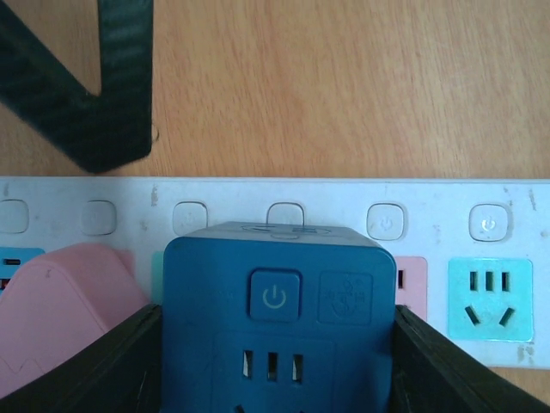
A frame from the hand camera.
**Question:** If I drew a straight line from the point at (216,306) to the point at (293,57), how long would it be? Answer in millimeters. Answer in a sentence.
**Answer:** The point at (216,306) and the point at (293,57) sit about 138 millimeters from each other.

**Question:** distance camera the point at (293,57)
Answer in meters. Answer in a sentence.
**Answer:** From the lens, the point at (293,57) is about 0.173 meters away.

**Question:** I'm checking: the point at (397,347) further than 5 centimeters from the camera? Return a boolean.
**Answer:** true

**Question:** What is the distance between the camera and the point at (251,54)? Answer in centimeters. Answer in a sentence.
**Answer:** Measured from the camera, the point at (251,54) is 17.5 centimeters away.

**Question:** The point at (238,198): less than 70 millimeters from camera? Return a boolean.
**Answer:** false

